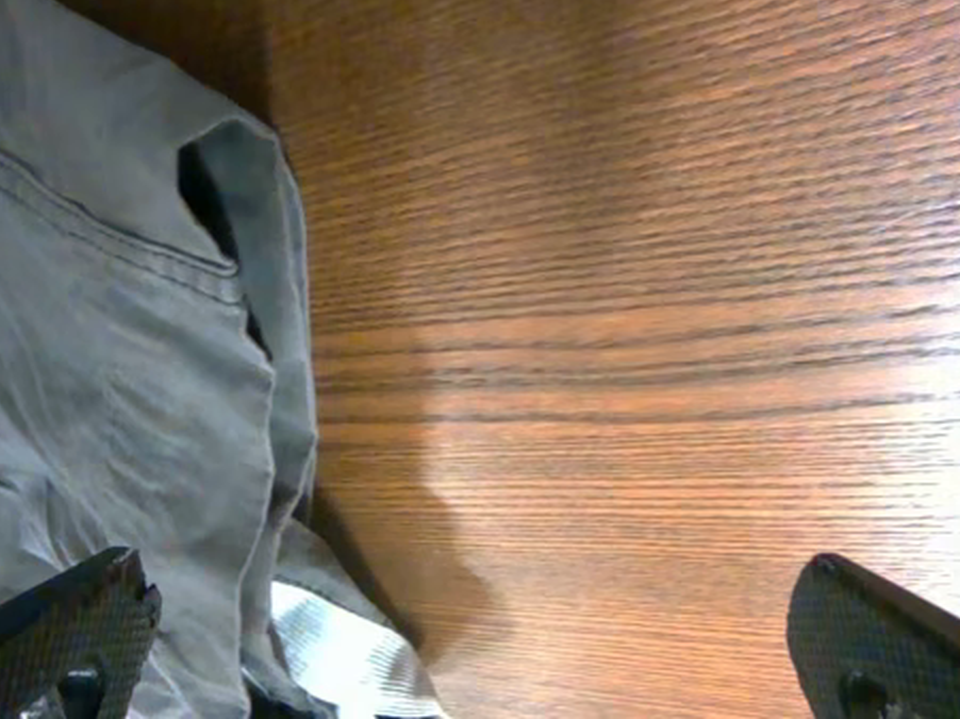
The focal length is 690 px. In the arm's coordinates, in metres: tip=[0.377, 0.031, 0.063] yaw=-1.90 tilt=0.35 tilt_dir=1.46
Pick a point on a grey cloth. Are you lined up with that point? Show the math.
Grey cloth: pixel (54, 413)
Spot straight below the gripper: (582, 341)
Offset right in the picture ≈ -0.169 m
Offset up in the picture ≈ -0.057 m
Picture right, in the arm's axes = (cos(yaw), sin(yaw)) = (cos(-1.90), sin(-1.90)) = (-0.323, -0.946)
Picture up, in the arm's axes = (-sin(yaw), cos(yaw)) = (0.946, -0.323)
Move = offset right × picture right + offset up × picture up = -0.169 × (-0.323, -0.946) + (-0.057) × (0.946, -0.323) = (0.001, 0.178) m
Target = tip + move = (0.377, 0.031) + (0.001, 0.178) = (0.378, 0.209) m
Distance to move = √(0.001² + 0.178²) = 0.178 m
Lined up (within 0.02 m)? 0.178 ≥ 0.02, so no
